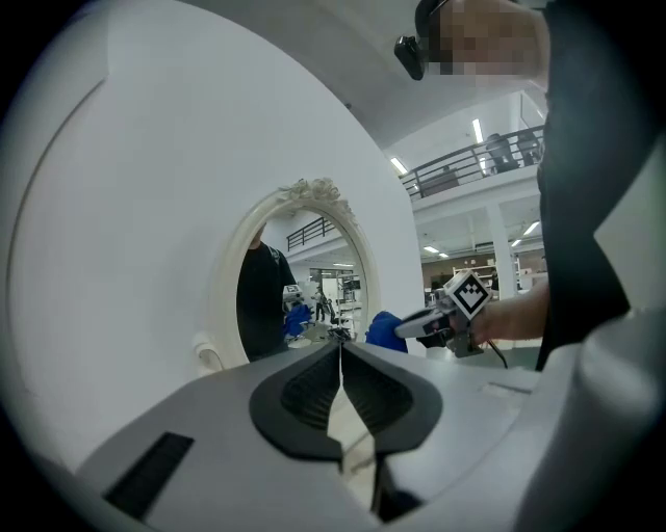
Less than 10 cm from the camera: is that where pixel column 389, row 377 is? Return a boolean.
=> True
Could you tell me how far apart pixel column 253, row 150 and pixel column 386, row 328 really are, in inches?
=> About 22.1 in
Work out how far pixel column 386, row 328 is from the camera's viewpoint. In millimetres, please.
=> About 309 mm
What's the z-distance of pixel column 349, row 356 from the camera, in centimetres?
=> About 9.4 cm
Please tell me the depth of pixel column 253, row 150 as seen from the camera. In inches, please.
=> About 13.5 in
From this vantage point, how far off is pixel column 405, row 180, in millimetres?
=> About 3216 mm
